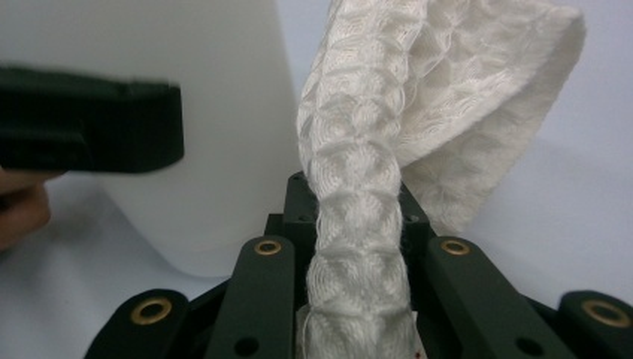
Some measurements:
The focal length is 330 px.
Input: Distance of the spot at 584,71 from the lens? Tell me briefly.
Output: The spot at 584,71 has a depth from the camera of 20.8 centimeters.
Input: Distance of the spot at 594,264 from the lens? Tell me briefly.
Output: The spot at 594,264 has a depth from the camera of 13.1 centimeters.
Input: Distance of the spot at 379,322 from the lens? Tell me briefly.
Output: The spot at 379,322 has a depth from the camera of 6.3 centimeters.
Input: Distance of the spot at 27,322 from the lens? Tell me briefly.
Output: The spot at 27,322 has a depth from the camera of 15.3 centimeters.
